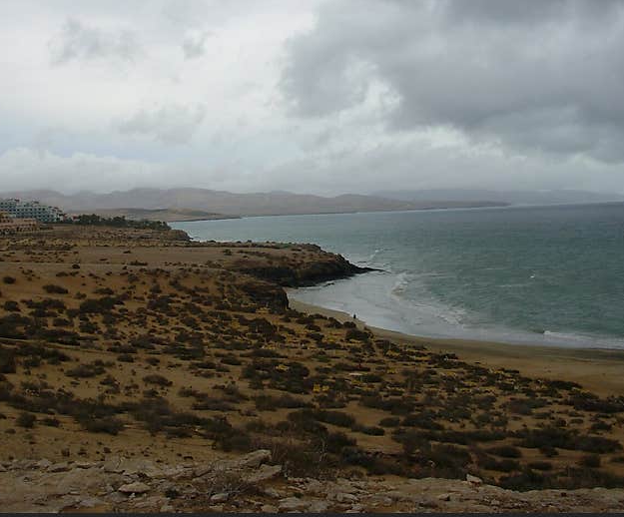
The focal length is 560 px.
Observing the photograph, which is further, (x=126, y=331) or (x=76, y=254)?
(x=76, y=254)

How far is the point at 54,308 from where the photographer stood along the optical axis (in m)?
24.6

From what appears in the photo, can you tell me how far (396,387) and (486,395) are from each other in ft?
9.21

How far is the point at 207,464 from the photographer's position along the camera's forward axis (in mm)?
8828

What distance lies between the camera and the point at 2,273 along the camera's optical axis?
3020 cm

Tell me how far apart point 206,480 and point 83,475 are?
1743mm

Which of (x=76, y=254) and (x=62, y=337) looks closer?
(x=62, y=337)

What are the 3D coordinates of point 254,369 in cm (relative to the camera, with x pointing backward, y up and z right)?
(-1788, -350, -183)

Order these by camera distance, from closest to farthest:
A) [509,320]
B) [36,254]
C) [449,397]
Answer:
[449,397] → [509,320] → [36,254]

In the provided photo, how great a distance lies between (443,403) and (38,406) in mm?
10421

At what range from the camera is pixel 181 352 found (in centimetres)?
1951

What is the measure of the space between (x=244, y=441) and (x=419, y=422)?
5.21 m

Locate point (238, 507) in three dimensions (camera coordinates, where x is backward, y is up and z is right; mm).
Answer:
(-7239, -3123, -931)

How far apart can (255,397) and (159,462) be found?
566 cm

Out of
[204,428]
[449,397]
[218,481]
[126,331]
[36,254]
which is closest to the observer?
[218,481]

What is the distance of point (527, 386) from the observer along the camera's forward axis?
64.6ft

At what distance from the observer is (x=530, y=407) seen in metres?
16.5

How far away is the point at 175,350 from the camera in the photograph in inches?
775

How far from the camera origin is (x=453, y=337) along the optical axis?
1275 inches

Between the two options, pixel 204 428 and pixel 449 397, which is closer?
pixel 204 428

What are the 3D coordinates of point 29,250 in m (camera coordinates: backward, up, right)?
(-51.20, 0.80, -26.00)

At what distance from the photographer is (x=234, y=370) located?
1805cm
